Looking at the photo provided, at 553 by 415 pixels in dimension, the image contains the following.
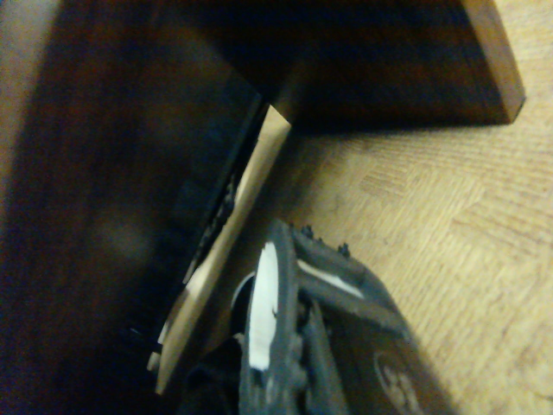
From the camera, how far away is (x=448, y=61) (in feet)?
0.254
